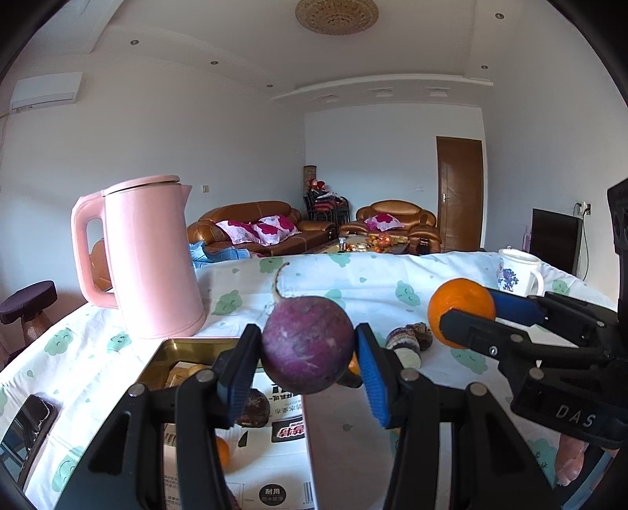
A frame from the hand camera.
Hey, which is nearer the camera, the spot at (297, 250) or the spot at (241, 244)?
(A) the spot at (241, 244)
(B) the spot at (297, 250)
A
Find the difference in distance from the camera, the spot at (236, 256) versus the spot at (410, 357).
(A) 1.33 meters
(B) 0.73 meters
A
Find the distance between the spot at (487, 166) and the camera.
(A) 5.86 meters
(B) 1.60 meters
(C) 0.84 meters
(D) 3.07 meters
D
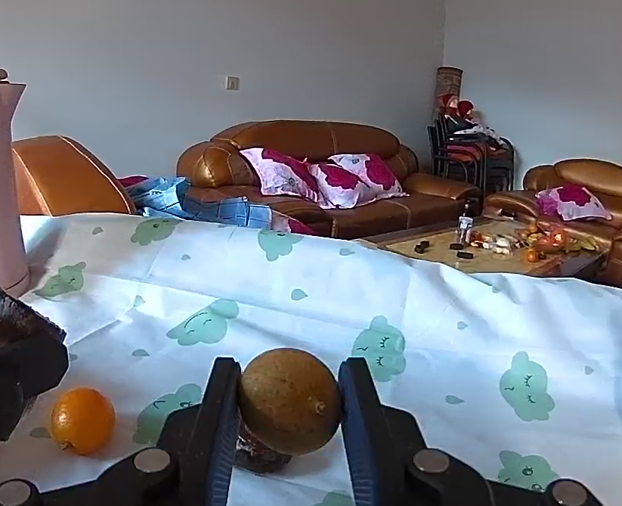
Hey, which is nearer the camera, the spot at (341, 186) or the spot at (499, 15)?
(A) the spot at (341, 186)
(B) the spot at (499, 15)
A
Find the distance between the spot at (252, 282) and the camera.
(A) 0.64 meters
(B) 0.41 meters
(C) 1.00 meters
B
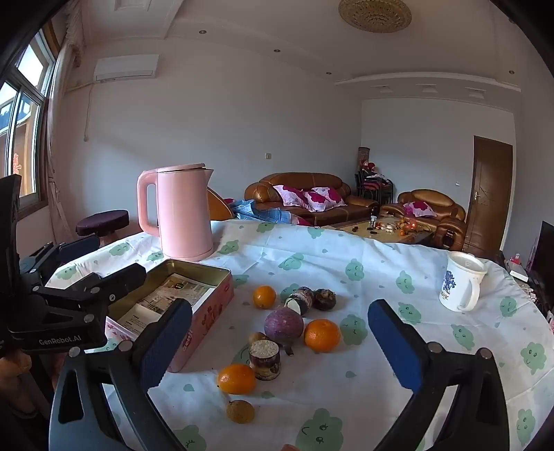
Hey, which is nearer the camera, the spot at (441, 172) or the spot at (357, 279)?
(A) the spot at (357, 279)
(B) the spot at (441, 172)
A
Find the distance between the spot at (250, 289) and the camera.
(A) 0.58 meters
(B) 0.39 meters
B
